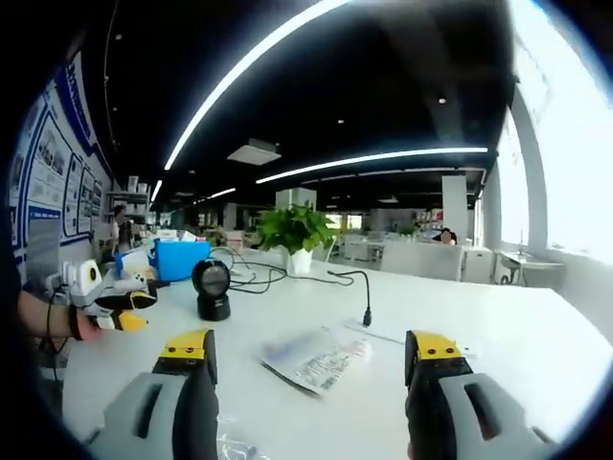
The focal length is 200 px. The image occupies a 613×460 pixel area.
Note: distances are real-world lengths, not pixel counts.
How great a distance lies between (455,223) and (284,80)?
470.6 cm

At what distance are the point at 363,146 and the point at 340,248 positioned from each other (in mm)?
2240

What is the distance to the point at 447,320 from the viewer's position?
39.5cm

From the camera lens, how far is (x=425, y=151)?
10.893 ft

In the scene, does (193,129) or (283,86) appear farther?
(193,129)

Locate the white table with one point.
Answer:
[497,326]

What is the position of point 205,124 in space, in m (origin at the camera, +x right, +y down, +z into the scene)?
(-2.023, -2.006, 2.804)

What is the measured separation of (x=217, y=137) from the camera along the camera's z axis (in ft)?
10.936

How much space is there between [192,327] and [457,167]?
5363mm

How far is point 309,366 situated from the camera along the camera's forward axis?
25.4 centimetres

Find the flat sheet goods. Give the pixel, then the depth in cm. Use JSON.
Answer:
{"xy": [315, 356], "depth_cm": 27.8}

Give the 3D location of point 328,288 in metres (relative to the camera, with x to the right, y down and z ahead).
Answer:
(0.033, 0.183, 0.691)

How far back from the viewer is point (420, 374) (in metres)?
0.064

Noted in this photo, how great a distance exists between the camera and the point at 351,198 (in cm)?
534.4

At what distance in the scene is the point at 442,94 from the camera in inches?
71.55

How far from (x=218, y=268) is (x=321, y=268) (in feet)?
2.199

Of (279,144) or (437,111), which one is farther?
(279,144)

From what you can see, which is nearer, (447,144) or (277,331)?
(277,331)

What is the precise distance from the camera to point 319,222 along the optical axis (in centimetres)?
86.7
